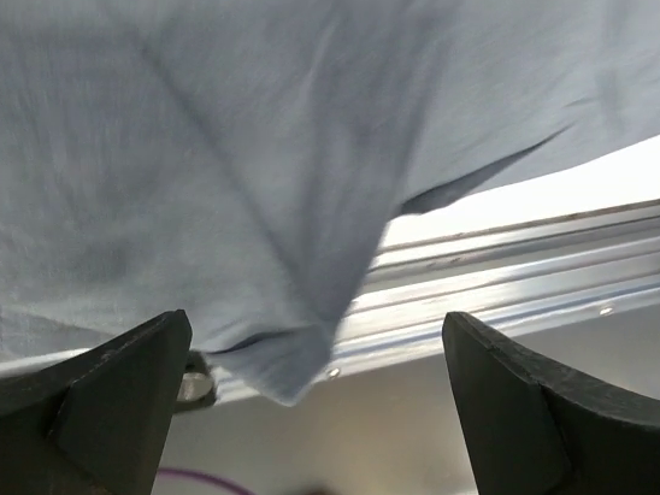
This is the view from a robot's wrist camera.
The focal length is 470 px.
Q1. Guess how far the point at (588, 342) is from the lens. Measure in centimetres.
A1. 44.0

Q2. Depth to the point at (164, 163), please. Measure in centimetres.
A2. 20.9

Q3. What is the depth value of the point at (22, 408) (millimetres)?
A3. 74

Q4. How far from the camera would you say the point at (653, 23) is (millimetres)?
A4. 225

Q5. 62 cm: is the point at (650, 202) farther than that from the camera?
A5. no

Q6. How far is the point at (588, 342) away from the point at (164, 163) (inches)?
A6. 16.3

